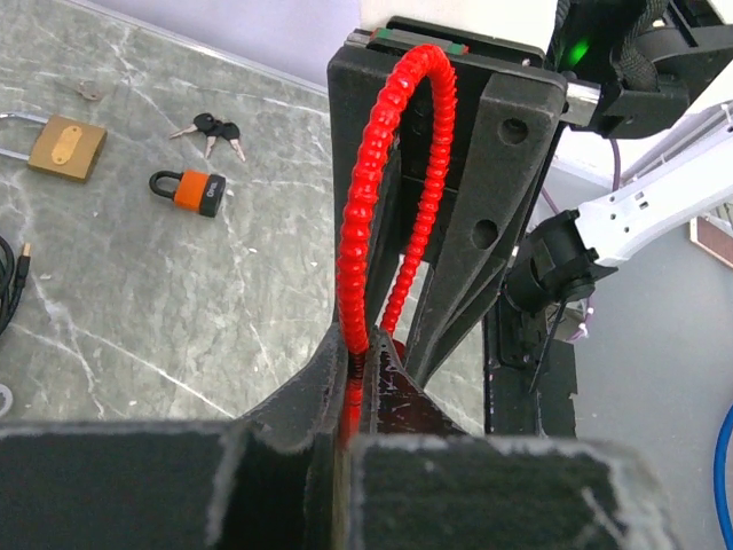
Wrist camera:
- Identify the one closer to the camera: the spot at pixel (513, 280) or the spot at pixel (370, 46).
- the spot at pixel (370, 46)
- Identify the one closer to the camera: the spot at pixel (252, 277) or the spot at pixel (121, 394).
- the spot at pixel (121, 394)
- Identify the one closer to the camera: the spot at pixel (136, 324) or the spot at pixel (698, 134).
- the spot at pixel (136, 324)
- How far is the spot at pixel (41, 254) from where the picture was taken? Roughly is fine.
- 0.46 meters
